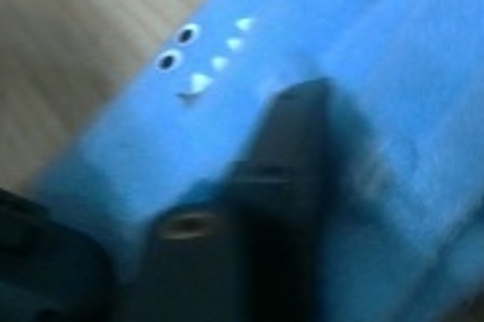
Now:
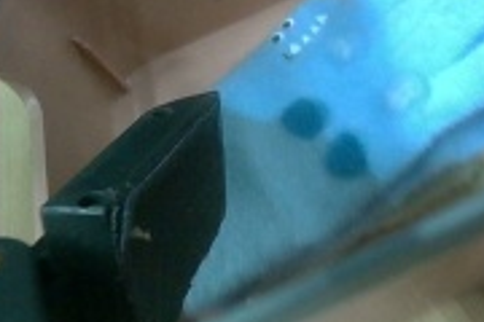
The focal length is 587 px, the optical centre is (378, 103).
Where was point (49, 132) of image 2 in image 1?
out of view
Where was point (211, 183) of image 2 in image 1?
on the gripper
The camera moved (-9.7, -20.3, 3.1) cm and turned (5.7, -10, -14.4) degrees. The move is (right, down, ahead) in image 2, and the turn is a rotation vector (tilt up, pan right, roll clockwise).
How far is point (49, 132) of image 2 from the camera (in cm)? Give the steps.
Same point in image 1: out of view, so can't triangulate
Estimated depth ≈ 23.4 cm
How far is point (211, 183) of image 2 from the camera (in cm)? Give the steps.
Same point in image 1: it moves with the camera, so can't triangulate
Estimated depth ≈ 8.7 cm
